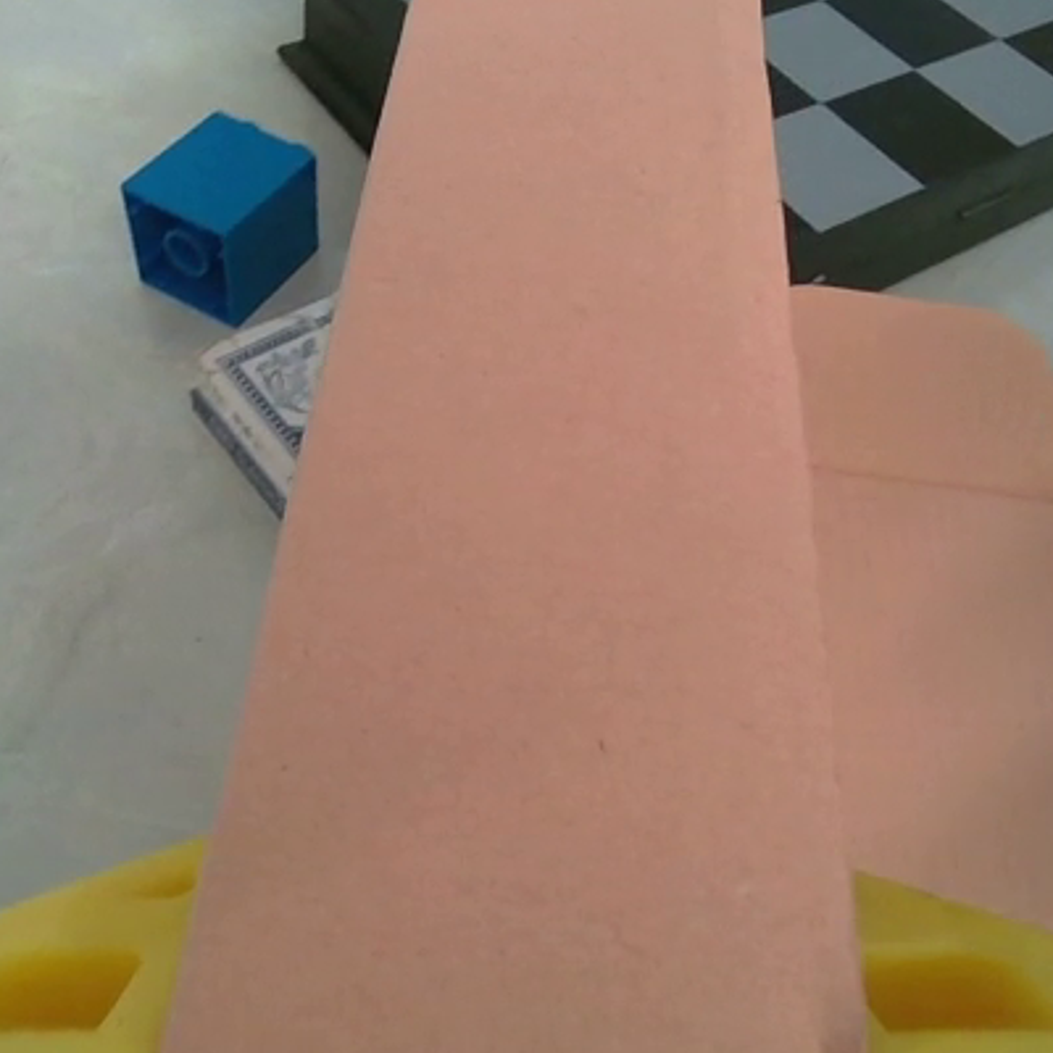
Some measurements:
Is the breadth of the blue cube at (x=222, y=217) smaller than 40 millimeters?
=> No
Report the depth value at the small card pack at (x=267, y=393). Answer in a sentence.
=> The camera is separated from the small card pack at (x=267, y=393) by 233 millimeters.
